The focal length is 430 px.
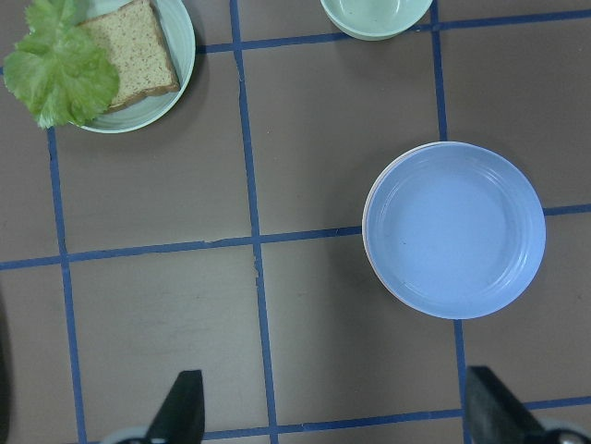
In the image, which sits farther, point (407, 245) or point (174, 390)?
point (407, 245)

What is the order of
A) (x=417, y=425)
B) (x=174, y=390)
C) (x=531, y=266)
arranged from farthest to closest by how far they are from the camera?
(x=417, y=425) > (x=531, y=266) > (x=174, y=390)

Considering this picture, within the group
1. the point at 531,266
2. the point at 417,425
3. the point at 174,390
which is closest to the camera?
the point at 174,390

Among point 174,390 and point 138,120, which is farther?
point 138,120

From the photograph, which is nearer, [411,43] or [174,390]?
[174,390]

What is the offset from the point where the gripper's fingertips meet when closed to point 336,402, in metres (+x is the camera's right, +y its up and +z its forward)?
(0.035, -0.172, 0.382)

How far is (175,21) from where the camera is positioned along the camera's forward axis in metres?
0.518

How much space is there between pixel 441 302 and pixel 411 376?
10.3 cm

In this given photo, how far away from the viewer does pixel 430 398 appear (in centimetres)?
54.1

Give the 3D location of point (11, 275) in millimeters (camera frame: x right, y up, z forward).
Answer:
(-367, -69, 542)

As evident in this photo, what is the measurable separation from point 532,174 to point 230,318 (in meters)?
0.420

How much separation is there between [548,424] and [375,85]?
18.94 inches

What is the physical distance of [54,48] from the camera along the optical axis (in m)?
0.498

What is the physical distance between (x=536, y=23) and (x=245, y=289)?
492mm

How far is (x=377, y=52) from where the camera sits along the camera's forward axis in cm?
53.1

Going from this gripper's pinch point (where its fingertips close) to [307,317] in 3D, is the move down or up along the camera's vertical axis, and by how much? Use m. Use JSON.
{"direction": "down", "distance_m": 0.063}

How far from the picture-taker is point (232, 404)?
544mm

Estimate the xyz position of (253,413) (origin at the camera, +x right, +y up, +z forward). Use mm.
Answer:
(-59, -245, 544)

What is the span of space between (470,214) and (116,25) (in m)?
0.486

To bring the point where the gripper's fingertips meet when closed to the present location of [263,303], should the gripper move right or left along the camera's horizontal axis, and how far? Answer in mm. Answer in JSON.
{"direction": "left", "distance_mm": 57}

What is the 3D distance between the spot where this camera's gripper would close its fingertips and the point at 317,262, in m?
0.378

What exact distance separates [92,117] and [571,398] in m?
0.687

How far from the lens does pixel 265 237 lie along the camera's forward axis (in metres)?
0.539

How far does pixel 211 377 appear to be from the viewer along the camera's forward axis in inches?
21.38

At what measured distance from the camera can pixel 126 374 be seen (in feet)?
1.784

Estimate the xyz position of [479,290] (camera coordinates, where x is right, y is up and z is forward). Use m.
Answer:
(0.221, -0.086, 0.525)

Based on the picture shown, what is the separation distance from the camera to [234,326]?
0.541 meters
